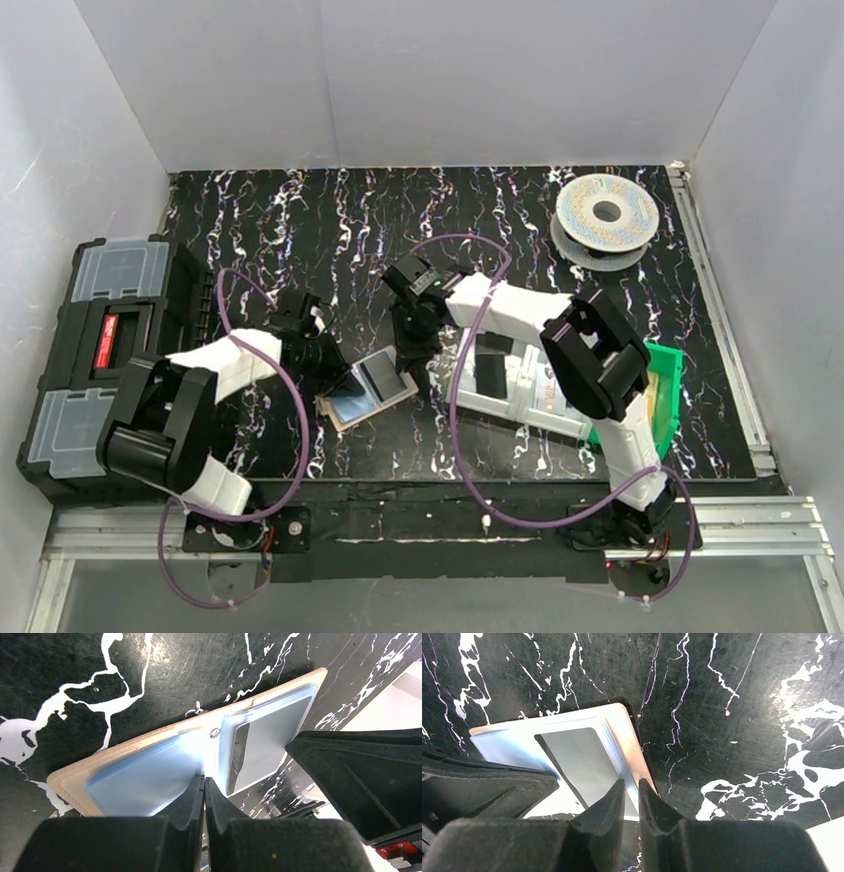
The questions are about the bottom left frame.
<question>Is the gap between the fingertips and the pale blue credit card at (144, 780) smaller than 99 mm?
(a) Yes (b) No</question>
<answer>a</answer>
